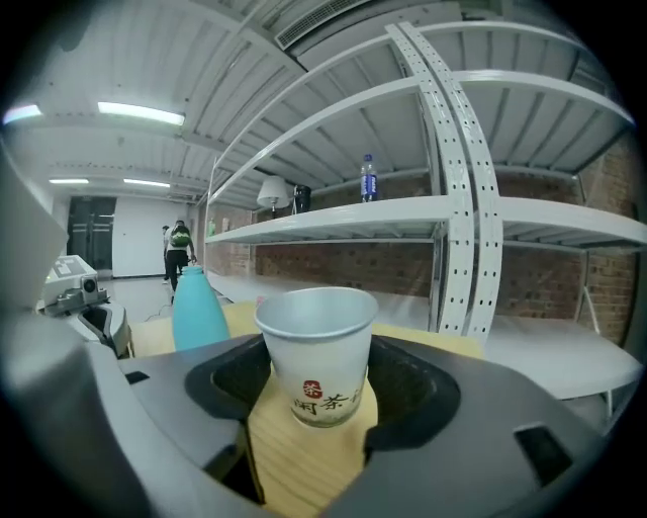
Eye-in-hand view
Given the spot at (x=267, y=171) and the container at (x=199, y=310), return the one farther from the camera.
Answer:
The spot at (x=267, y=171) is further.
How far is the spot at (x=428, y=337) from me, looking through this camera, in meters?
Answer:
Estimated at 0.250 m.
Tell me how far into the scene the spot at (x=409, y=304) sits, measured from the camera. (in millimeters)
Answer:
It's 705 mm away.
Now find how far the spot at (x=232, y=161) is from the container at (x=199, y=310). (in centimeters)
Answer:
172.2 cm or so.
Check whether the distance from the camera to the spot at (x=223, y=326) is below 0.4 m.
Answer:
yep
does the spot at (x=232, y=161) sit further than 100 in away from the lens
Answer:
nope
